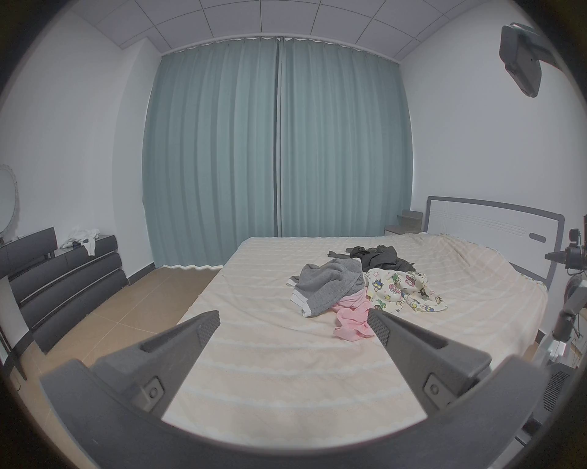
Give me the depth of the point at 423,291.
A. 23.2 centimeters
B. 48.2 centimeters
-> B
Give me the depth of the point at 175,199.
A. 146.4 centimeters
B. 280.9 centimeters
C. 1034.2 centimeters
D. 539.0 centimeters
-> A
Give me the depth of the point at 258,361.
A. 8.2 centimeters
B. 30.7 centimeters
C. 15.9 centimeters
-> B
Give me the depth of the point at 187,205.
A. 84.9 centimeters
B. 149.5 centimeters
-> B
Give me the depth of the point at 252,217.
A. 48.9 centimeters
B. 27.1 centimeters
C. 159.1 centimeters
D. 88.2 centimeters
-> C
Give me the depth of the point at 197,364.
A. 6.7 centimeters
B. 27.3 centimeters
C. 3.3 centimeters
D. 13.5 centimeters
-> B
